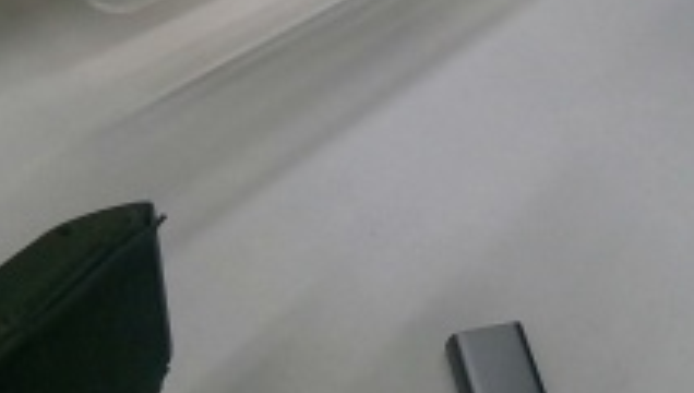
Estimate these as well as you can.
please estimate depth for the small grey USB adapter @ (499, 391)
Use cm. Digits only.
12.4
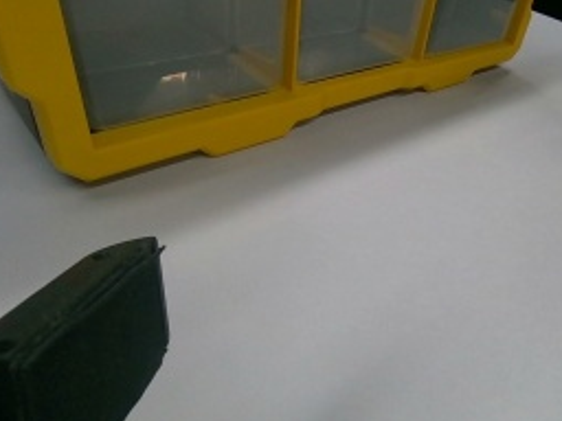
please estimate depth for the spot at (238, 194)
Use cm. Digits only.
25.4
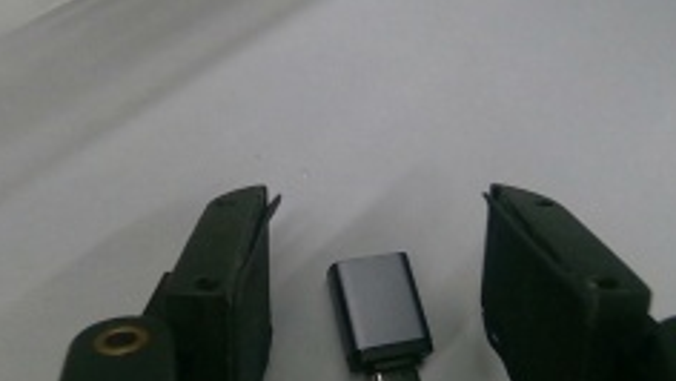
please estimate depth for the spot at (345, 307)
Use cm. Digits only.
10.7
